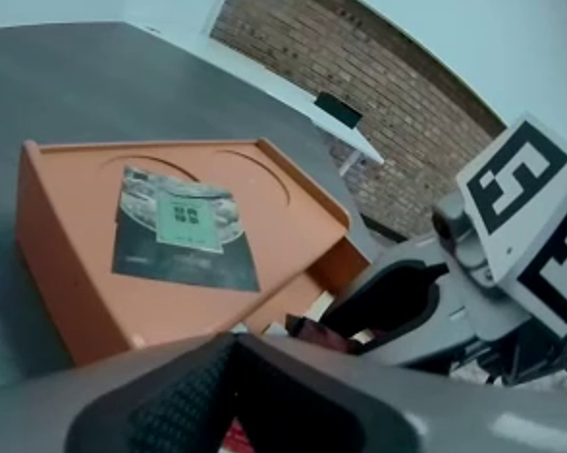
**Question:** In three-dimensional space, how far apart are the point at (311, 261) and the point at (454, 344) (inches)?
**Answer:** 4.1 inches

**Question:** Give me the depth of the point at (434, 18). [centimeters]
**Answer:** 139.8 centimeters

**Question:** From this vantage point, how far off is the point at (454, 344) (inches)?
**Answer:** 5.5 inches

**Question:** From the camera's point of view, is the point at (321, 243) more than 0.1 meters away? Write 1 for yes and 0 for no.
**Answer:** 1

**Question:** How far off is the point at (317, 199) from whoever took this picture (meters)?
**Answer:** 0.288 meters

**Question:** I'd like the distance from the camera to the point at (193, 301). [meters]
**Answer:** 0.128 meters

